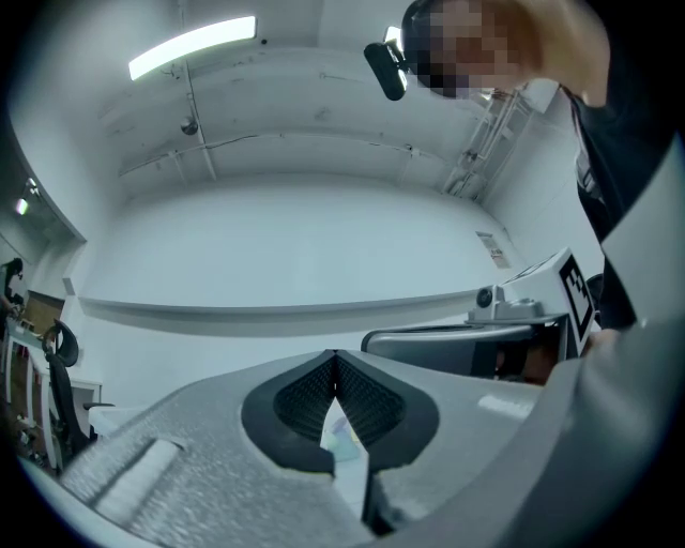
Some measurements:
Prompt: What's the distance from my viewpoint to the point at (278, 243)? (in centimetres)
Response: Around 115.9 cm.

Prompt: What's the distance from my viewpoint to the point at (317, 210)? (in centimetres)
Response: Around 141.4 cm.

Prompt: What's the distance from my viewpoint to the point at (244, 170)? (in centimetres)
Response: Around 160.1 cm.

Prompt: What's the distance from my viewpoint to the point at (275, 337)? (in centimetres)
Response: Around 95.7 cm.

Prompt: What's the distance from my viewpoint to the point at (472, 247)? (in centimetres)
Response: Around 148.0 cm.

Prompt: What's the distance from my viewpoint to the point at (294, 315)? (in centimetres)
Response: Around 105.3 cm.

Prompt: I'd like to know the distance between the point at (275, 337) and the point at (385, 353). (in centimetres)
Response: Around 103.8 cm.

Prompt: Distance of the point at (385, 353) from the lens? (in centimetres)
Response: Around 9.5 cm.

